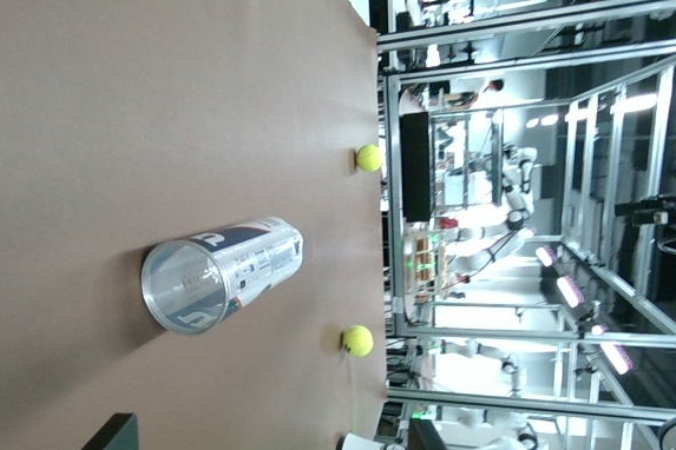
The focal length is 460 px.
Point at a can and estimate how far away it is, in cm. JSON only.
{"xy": [222, 272], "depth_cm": 35.4}
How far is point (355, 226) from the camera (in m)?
1.133
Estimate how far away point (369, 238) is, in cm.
133.0
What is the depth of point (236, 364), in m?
0.524
